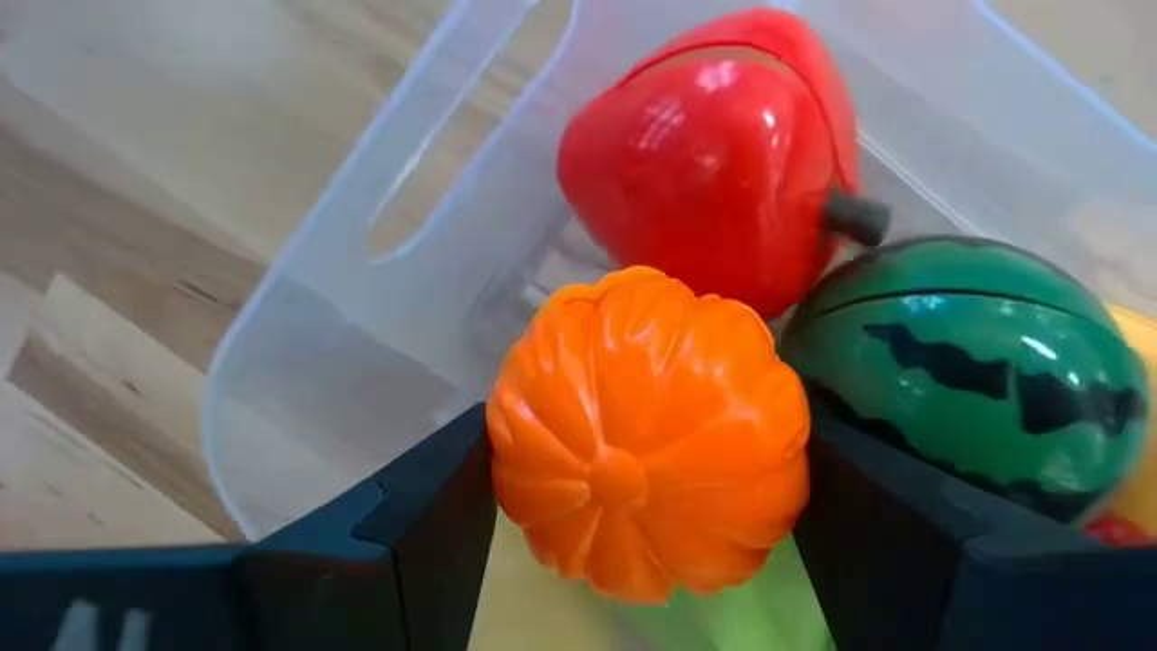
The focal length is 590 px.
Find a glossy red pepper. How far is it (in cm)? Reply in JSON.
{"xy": [714, 156], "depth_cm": 9.9}
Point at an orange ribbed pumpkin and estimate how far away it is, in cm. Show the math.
Pixel: (648, 429)
Endpoints: (498, 380), (804, 501)
Span in the image = sqrt((804 - 498)^2 + (501 - 380)^2) = 329 px
Real span: about 4.8 cm
Distance = focal length * real span / span in the image = 590 * 4.8 / 329 = 8.6 cm
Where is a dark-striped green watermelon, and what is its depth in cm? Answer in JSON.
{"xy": [978, 371], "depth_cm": 8.5}
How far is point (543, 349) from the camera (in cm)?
8.5
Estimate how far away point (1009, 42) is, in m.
0.142
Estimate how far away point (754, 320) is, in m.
0.086
